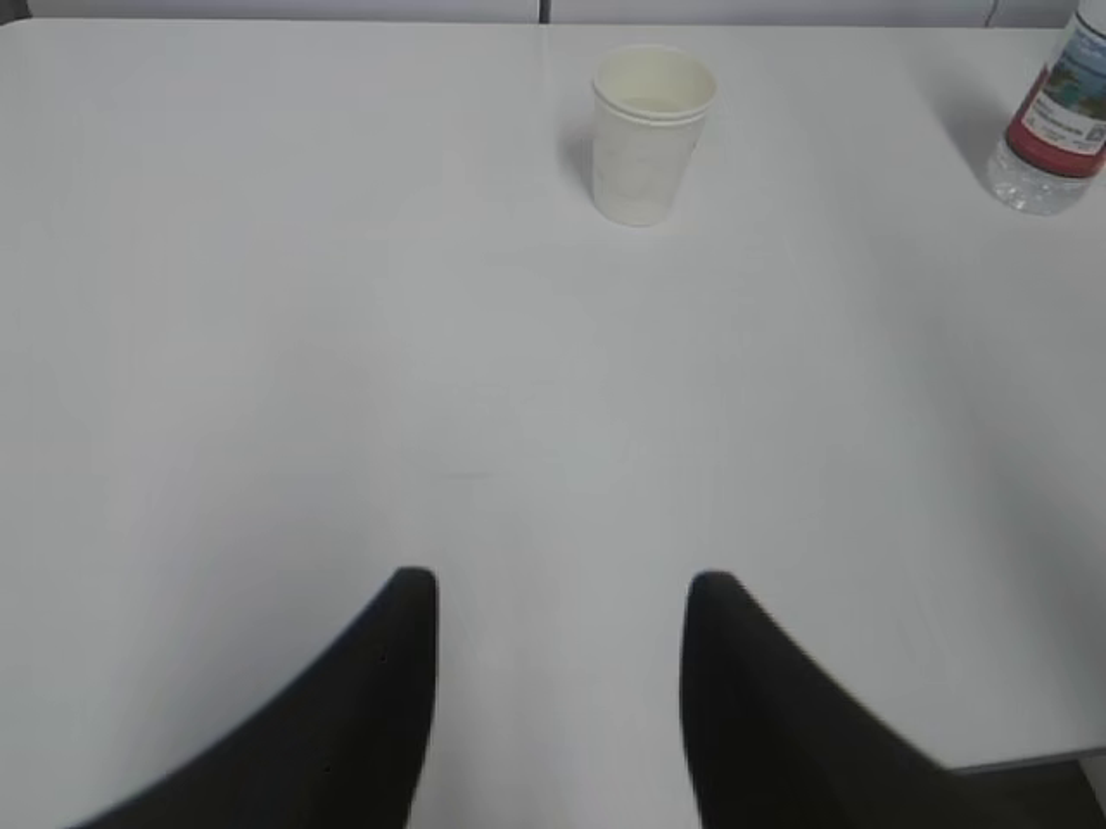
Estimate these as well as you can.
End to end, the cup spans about 10 centimeters.
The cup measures 6 centimeters across.
